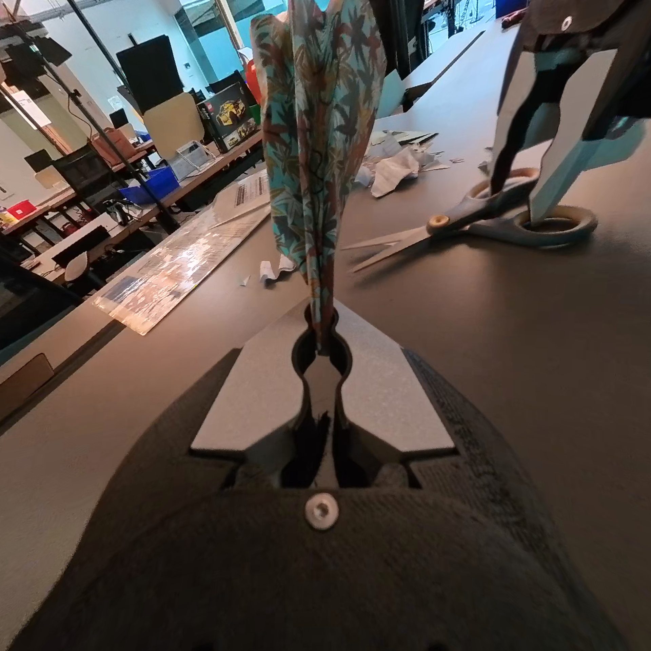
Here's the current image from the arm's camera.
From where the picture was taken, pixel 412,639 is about 3.7 centimetres away.
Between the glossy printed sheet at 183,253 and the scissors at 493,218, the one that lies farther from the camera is the glossy printed sheet.
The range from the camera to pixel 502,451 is 6.4 centimetres.
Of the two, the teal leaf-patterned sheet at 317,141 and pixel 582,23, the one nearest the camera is the teal leaf-patterned sheet at 317,141.
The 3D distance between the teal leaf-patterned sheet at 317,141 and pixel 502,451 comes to 11.3 centimetres.
